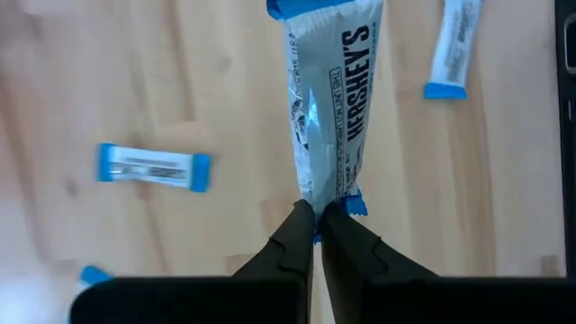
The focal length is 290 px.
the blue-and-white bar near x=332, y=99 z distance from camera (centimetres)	8.2
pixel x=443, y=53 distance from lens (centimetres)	24.0
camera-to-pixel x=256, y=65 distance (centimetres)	25.2
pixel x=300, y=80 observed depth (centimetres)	7.7
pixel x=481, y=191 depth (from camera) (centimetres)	26.1
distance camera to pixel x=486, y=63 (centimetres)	24.8
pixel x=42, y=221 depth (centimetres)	27.2
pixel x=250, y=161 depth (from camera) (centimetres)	26.2
